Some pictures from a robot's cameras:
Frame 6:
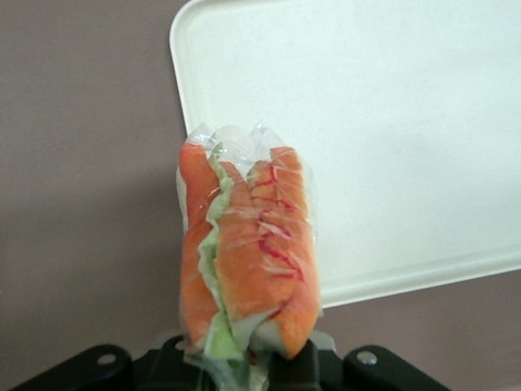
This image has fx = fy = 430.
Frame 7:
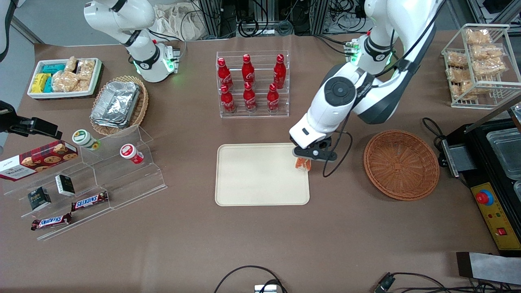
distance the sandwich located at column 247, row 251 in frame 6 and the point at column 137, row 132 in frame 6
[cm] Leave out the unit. 25.7
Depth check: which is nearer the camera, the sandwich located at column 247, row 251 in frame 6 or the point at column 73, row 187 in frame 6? sandwich located at column 247, row 251 in frame 6
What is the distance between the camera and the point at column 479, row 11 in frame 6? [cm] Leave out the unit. 33.5
